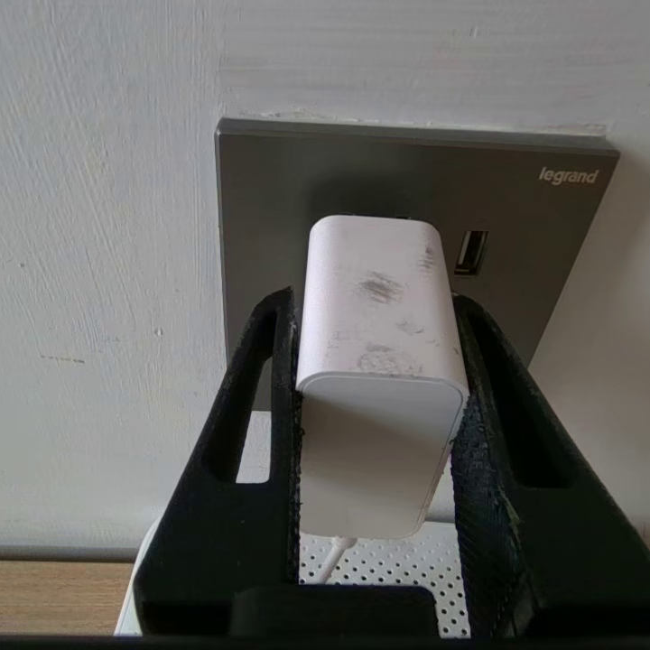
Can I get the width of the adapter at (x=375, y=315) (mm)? Just about 28 mm.
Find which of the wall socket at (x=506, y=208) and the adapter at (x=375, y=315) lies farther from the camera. The wall socket, I'd say.
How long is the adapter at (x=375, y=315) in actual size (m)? It comes to about 0.073 m.
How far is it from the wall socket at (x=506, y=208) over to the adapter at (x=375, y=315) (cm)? Close to 5.1 cm.
